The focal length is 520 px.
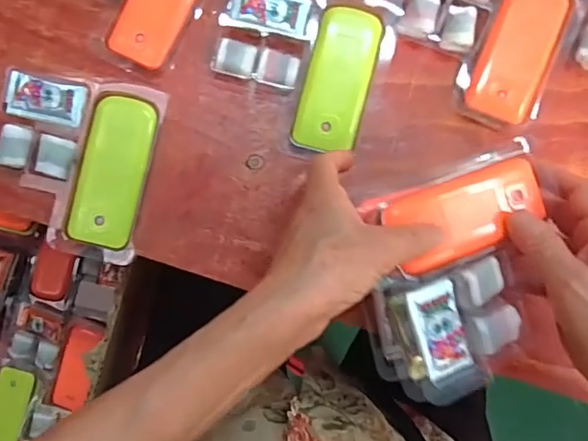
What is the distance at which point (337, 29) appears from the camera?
384 millimetres

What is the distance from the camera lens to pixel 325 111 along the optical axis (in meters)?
0.378

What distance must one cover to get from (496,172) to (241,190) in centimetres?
16.5

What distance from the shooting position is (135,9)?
367 millimetres

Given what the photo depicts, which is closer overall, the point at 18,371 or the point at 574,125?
the point at 574,125

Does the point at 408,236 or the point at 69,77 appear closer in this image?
the point at 408,236

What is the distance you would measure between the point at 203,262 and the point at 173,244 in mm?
25

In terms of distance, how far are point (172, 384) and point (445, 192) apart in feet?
0.663

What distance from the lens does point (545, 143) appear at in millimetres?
416

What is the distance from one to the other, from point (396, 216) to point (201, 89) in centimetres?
16.8

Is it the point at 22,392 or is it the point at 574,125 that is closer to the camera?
the point at 574,125

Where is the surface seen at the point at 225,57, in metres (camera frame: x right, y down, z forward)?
(-0.052, -0.118, 0.373)

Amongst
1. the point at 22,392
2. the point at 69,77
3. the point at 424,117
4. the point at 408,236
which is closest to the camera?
the point at 408,236

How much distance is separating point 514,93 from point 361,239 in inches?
7.93

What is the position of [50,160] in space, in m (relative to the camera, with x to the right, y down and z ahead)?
(-0.172, -0.043, 0.343)

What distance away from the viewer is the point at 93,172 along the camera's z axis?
0.348 m

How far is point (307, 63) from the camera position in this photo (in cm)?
38.2

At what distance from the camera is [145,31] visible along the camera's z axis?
36.7 centimetres

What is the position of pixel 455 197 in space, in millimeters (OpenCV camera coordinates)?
(95, -14, 339)

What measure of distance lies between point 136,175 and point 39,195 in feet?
0.248

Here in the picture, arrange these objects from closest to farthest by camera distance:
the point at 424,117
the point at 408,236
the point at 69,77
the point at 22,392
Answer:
the point at 408,236 < the point at 69,77 < the point at 424,117 < the point at 22,392

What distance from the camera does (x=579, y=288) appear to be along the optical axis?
11.96 inches

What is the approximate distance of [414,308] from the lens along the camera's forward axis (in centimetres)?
31.5
